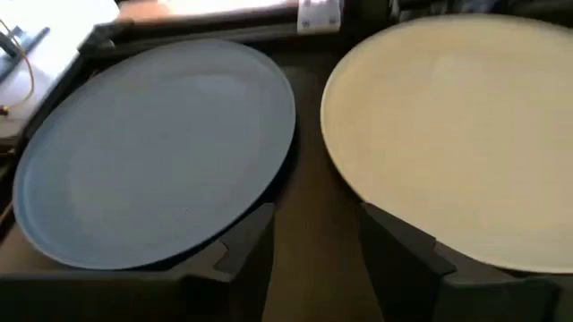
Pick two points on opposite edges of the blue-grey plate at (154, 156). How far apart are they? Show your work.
True span ~ 25.9 cm
Opposite edges: (18, 224), (290, 88)
Span in pixels = sqrt((290 - 18)**2 + (224 - 88)**2) = 304 px
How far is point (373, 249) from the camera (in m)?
0.090
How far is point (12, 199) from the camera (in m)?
0.271
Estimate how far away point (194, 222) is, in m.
0.231
